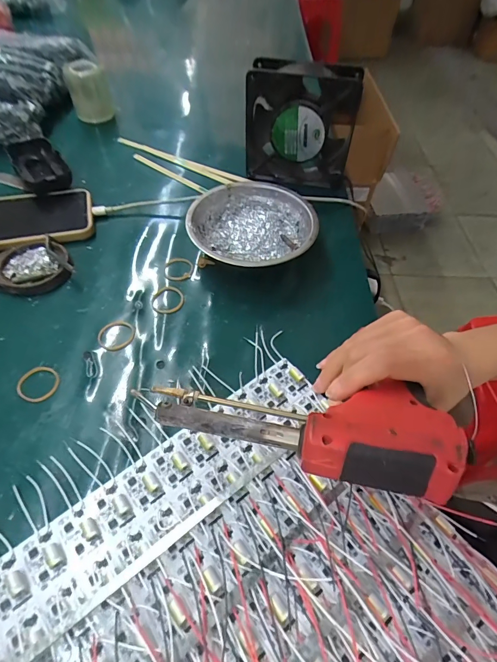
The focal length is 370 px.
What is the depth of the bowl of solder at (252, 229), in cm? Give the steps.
Edges: (185, 224), (319, 224)
Physical span ≈ 13.7 cm
Span in the image = 319 − 185 = 134 px
Depth = focal length × physical span / span in the image = 370 × 13.7 / 134 = 37.8 cm
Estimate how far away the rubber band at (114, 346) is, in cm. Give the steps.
Edges: (97, 335), (135, 335)
Physical span ≈ 3.3 cm
Span in the image = 135 − 97 = 38 px
Depth = focal length × physical span / span in the image = 370 × 3.3 / 38 = 32.1 cm
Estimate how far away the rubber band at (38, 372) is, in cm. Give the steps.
Edges: (16, 385), (59, 385)
Physical span ≈ 3.4 cm
Span in the image = 59 − 16 = 43 px
Depth = focal length × physical span / span in the image = 370 × 3.4 / 43 = 29.3 cm
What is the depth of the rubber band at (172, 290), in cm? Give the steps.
Edges: (151, 301), (184, 301)
Physical span ≈ 3.2 cm
Span in the image = 184 − 151 = 33 px
Depth = focal length × physical span / span in the image = 370 × 3.2 / 33 = 35.9 cm
